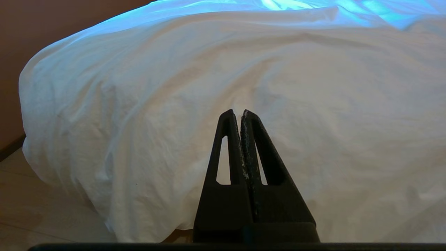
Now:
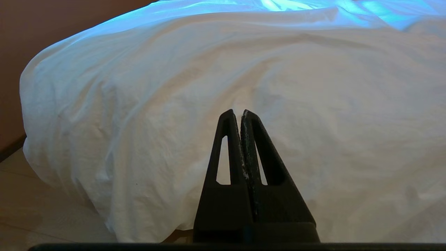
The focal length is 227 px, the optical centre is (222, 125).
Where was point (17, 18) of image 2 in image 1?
[16, 17]
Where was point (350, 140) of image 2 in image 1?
[351, 140]
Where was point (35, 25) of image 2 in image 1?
[35, 24]
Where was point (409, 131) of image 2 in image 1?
[410, 131]
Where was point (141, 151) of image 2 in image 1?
[140, 151]
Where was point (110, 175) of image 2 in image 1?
[110, 175]
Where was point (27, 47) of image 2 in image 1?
[27, 47]
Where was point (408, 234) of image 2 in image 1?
[408, 234]
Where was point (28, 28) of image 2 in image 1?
[27, 27]
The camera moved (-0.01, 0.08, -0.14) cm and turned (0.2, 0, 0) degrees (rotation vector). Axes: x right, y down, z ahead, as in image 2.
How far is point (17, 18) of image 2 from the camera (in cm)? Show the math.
In image 1: (16, 17)
Lens distortion: small
Corrected for the turn = (16, 17) rotated by (-0.2, 0, 0) degrees = (16, 18)
Disparity in x = 16 - 17 = -1 px, too small to triangulate
Estimated depth ≈ 108.6 cm
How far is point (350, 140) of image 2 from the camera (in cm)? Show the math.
In image 1: (351, 140)
Lens distortion: small
Corrected for the turn = (351, 140) rotated by (-0.2, 0, 0) degrees = (351, 141)
Disparity in x = 351 - 350 = 1 px, too small to triangulate
Estimated depth ≈ 30.9 cm
